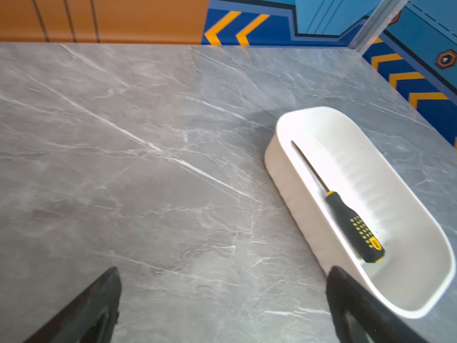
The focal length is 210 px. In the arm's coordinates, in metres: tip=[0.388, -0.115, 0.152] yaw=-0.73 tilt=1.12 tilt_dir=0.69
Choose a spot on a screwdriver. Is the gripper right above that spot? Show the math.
Screwdriver: pixel (360, 237)
Going straight down, the gripper lands at: (183, 304)
Gap right in the image ≈ 0.223 m
Gap up in the image ≈ 0.071 m
Image right, in the arm's axes = (cos(yaw), sin(yaw)) = (cos(-0.73), sin(-0.73)) = (0.745, -0.667)
Image up, in the arm's axes = (-sin(yaw), cos(yaw)) = (0.667, 0.745)
Move = gap right * image right + gap up * image up = 0.223 * (0.745, -0.667) + 0.071 * (0.667, 0.745) = (0.213, -0.096) m
New position = tip + move = (0.388, -0.115) + (0.213, -0.096) = (0.601, -0.211) m
Length of the move = sqrt(0.213^2 + (-0.096)^2) = 0.234 m
Lined up (within 0.02 m)? 0.234 >= 0.02, so no
